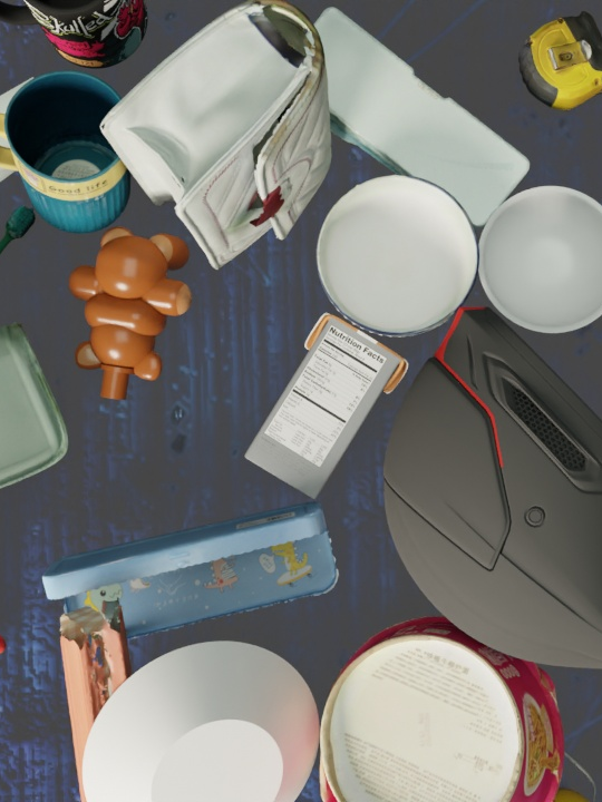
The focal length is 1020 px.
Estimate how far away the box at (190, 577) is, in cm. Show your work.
Endpoints: (47, 599), (329, 536)
True size: about 21.1 cm
Size in the image = sqrt((329 - 47)^2 + (599 - 536)^2) = 289 px
Distance from the camera = focal length * true size / size in the image = 1020 * 21.1 / 289 = 74.5 cm
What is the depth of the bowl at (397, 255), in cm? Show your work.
Endpoints: (316, 254), (478, 254)
True size: about 12.1 cm
Size in the image = 478 - 316 = 162 px
Distance from the camera = focal length * true size / size in the image = 1020 * 12.1 / 162 = 76.2 cm
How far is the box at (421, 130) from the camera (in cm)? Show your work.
Endpoints: (315, 24), (519, 183)
True size: about 19.8 cm
Size in the image = sqrt((519 - 315)^2 + (183 - 24)^2) = 259 px
Distance from the camera = focal length * true size / size in the image = 1020 * 19.8 / 259 = 78.0 cm
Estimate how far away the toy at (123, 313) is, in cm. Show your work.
Endpoints: (121, 227), (121, 400)
True size: about 13.1 cm
Size in the image = 400 - 227 = 173 px
Distance from the camera = focal length * true size / size in the image = 1020 * 13.1 / 173 = 77.2 cm
